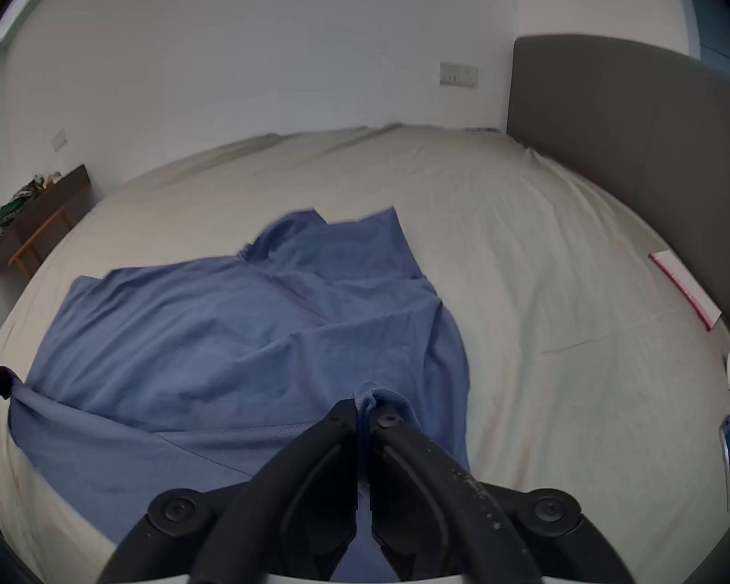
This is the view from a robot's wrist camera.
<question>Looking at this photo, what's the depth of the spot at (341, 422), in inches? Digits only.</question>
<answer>3.4</answer>
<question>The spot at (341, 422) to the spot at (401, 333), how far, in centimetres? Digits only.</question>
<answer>12.9</answer>
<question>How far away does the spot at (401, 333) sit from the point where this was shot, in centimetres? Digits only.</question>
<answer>20.8</answer>
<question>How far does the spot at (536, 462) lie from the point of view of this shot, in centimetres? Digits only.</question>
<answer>13.7</answer>
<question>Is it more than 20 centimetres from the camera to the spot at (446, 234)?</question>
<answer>yes</answer>
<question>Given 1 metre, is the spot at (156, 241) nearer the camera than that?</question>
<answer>yes</answer>
